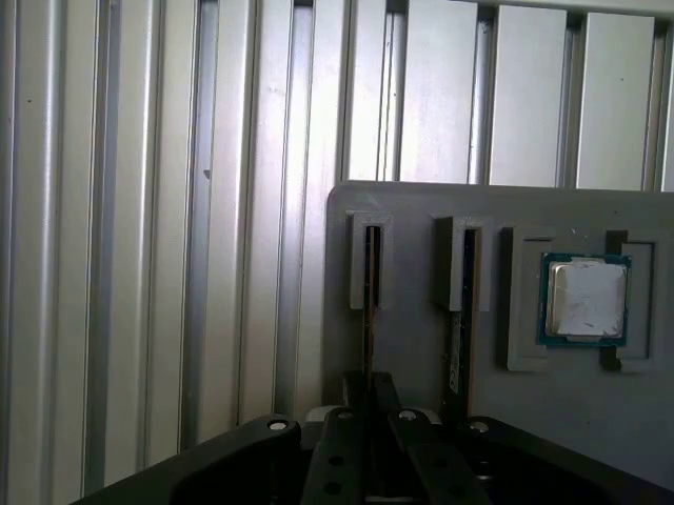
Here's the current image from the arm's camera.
In camera coordinates, the surface at 261,348 has a depth of 177 mm.
Looking through the camera, the ram @ 369,317 is about 169 mm away.
The surface at 618,128 is at a depth of 180 mm.
The scene depth at the surface at 117,17 is 174 mm.
